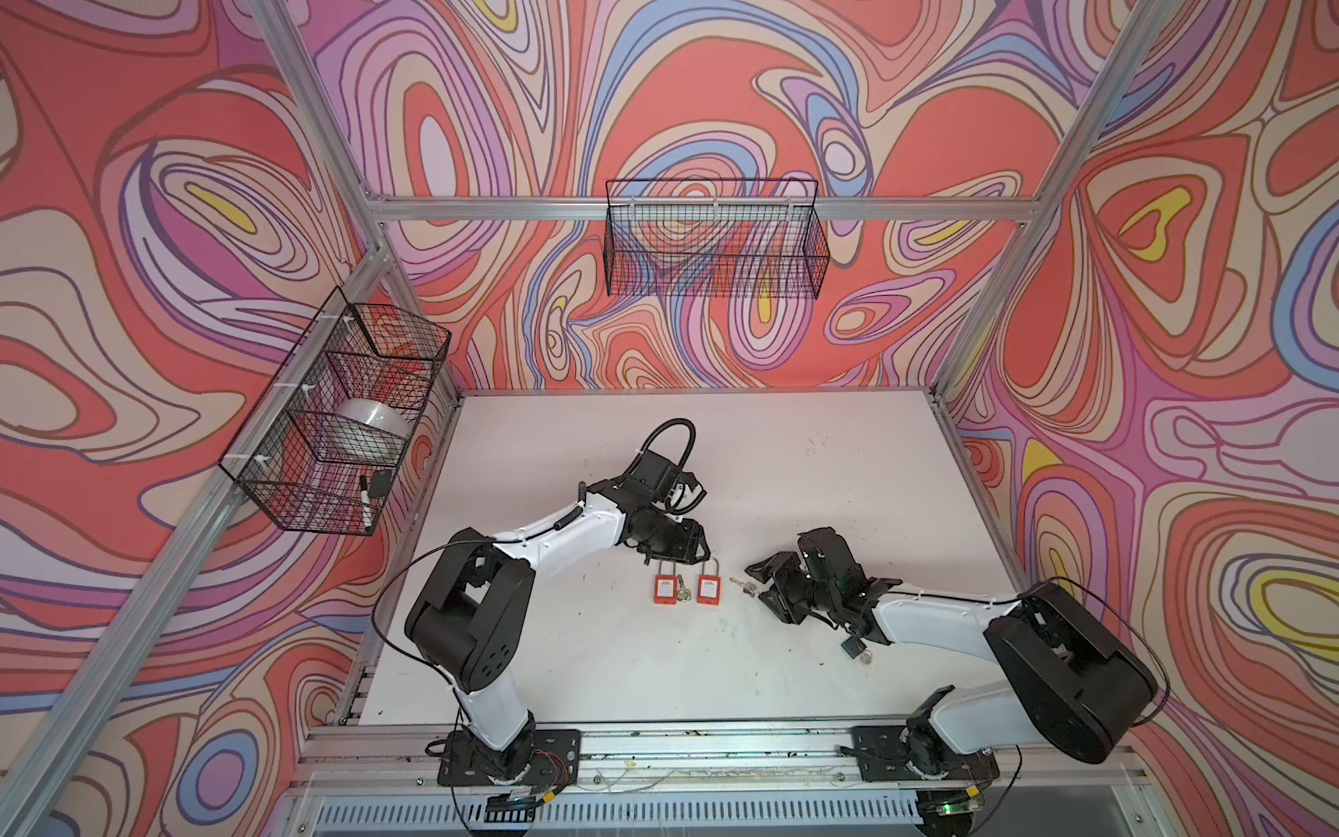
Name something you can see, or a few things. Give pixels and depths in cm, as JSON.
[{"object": "aluminium front rail", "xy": [374, 759], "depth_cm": 75.3}, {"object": "white tape roll", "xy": [374, 432], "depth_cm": 71.8}]
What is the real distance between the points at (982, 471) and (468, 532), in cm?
109.0
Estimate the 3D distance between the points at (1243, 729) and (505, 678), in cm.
86.9
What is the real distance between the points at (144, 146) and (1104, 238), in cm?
127.2
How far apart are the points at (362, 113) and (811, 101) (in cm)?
72.1
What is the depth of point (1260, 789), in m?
0.591
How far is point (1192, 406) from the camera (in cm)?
66.6
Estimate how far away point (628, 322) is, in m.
1.141
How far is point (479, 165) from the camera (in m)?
0.890
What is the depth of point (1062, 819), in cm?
70.9
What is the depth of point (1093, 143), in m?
0.837
